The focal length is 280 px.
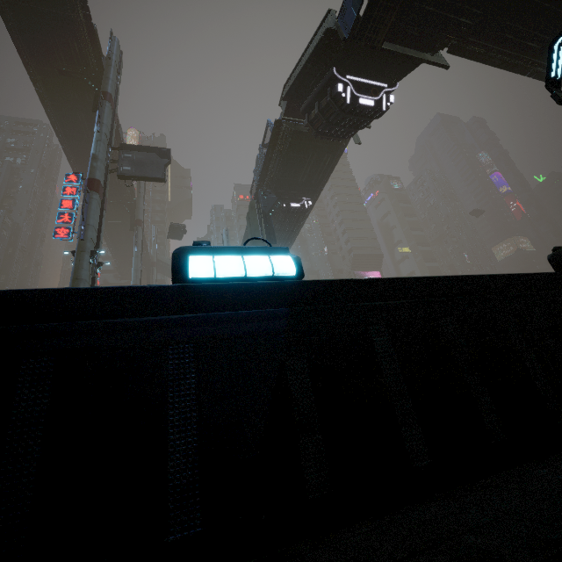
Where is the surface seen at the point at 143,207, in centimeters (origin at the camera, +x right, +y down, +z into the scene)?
(-1831, -977, 3744)

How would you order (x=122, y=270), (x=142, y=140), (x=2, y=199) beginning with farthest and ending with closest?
(x=142, y=140), (x=2, y=199), (x=122, y=270)

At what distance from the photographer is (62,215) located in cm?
1688

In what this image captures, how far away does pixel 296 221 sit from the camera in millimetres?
25453

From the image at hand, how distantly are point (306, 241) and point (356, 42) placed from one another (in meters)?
62.9

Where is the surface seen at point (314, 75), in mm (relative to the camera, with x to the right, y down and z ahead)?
(1711, -10420, 14219)

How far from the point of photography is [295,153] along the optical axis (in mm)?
20000

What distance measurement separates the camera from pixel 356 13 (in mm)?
10445

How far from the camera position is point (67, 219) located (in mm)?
16844

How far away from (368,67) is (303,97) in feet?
12.6

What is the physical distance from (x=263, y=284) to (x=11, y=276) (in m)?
72.2

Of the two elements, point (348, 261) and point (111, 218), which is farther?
point (348, 261)

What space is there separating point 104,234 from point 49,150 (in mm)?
49348

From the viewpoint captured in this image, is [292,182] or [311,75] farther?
[292,182]

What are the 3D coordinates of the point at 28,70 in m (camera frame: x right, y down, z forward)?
(-21.14, -17.61, 23.53)

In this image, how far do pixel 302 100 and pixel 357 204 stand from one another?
6722 centimetres

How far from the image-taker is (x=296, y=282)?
2924 mm

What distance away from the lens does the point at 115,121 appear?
2281 centimetres

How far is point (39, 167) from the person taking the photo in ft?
214

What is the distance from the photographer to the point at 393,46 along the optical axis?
12.1m

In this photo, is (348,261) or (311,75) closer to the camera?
(311,75)

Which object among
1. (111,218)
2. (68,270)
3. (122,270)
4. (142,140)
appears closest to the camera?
(111,218)

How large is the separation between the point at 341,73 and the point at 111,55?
21751 millimetres
